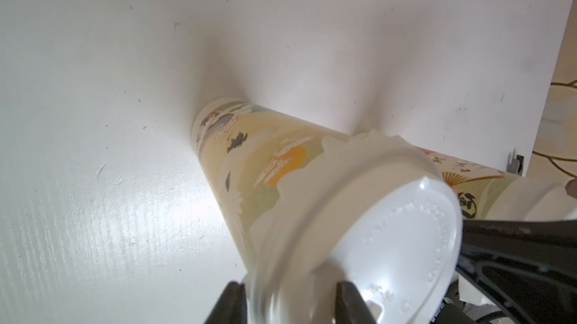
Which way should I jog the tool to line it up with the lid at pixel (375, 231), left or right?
right

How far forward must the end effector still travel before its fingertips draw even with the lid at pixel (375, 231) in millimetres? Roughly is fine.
15 millimeters

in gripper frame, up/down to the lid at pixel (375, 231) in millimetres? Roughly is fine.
13 millimeters up

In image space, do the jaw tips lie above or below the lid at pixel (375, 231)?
below

